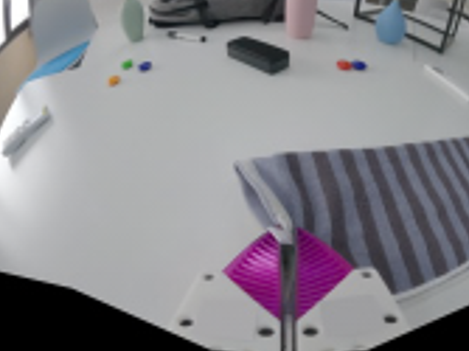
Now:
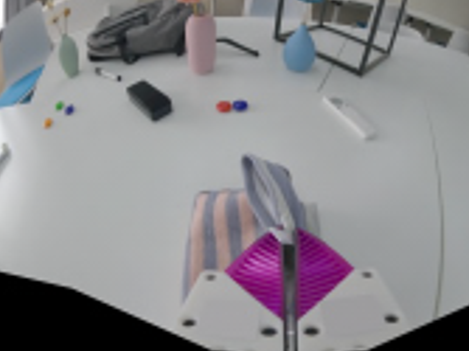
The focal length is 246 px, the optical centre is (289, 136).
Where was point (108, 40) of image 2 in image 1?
[182, 4]
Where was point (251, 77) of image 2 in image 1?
[351, 44]
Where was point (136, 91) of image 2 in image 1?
[242, 44]
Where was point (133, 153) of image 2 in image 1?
[257, 101]
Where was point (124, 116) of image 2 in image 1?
[228, 70]
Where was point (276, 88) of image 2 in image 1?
[380, 55]
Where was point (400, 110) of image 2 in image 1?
out of view
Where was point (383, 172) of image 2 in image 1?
out of view
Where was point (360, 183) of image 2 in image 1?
out of view
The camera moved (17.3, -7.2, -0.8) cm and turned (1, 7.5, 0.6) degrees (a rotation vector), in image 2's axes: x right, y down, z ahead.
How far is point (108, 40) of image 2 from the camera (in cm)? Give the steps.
In image 1: (182, 4)
Lens distortion: too large to triangulate
Estimated depth: about 55.1 cm
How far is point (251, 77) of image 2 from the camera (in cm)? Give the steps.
In image 1: (351, 44)
Lens distortion: too large to triangulate
Estimated depth: about 60.3 cm
